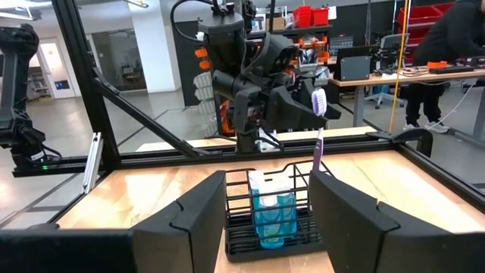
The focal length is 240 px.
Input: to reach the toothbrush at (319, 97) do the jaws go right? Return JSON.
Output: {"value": true}
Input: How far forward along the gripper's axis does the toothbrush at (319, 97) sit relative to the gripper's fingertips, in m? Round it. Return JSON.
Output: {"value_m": 0.21}
